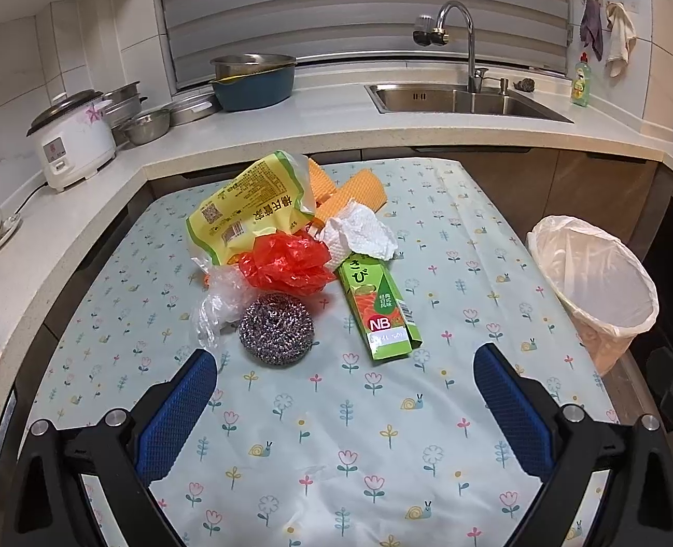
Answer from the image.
greater camera distance (pixel column 199, row 281, pixel column 527, row 368):
Pixel column 199, row 281.
point-to-point distance pixel column 560, row 237–pixel column 297, row 77:
99.0 centimeters.
closer one (pixel column 560, row 237, pixel column 479, row 60):
Pixel column 560, row 237.
pixel column 474, row 139 z distance from camera:
59.5 centimeters.
deeper of pixel column 297, row 77 and pixel column 483, row 319:
Pixel column 297, row 77.
